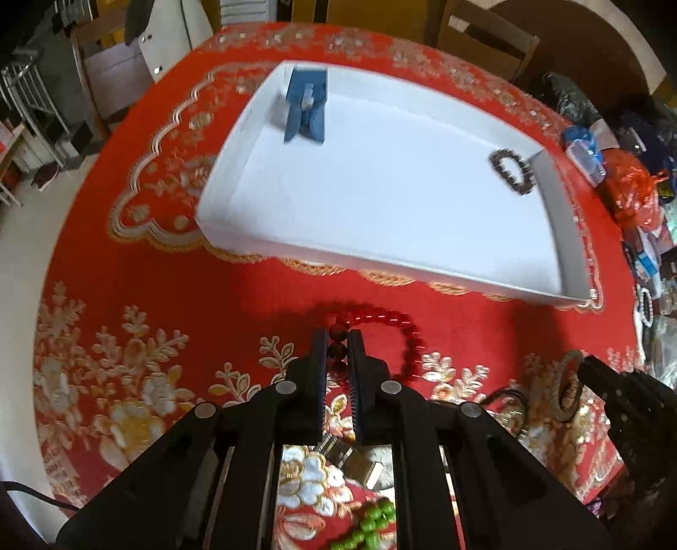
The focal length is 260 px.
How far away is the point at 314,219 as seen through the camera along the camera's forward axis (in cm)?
17.2

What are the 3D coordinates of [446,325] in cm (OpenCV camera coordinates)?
(7.5, 3.3, 16.3)

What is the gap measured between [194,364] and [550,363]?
280mm

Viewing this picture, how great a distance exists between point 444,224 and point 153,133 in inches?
11.38

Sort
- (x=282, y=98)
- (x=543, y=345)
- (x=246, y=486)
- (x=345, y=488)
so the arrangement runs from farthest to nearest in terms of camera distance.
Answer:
(x=282, y=98) > (x=543, y=345) > (x=345, y=488) > (x=246, y=486)

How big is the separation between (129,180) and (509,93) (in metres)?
0.64

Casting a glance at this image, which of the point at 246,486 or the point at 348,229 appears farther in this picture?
the point at 348,229

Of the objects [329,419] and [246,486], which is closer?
[246,486]

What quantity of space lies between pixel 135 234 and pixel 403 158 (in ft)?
0.75

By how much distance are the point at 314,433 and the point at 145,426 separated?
5.40 inches

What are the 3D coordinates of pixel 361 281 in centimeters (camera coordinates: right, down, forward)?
(1.7, 0.3, 16.5)

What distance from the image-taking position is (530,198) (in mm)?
223

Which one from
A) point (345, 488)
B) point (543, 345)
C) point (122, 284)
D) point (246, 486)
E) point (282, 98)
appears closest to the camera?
point (246, 486)

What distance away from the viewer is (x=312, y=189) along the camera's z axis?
0.18 metres

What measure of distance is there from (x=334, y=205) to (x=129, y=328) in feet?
0.55

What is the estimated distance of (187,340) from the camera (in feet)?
0.45

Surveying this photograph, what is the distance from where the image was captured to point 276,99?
8.37 inches

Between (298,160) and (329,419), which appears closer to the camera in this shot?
(329,419)

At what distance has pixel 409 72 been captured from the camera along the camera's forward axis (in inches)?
11.11

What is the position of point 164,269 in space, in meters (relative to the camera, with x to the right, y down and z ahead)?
(-0.115, -0.005, 0.149)

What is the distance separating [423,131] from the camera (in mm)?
224

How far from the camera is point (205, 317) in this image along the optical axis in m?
0.14

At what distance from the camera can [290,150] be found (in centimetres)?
19.0
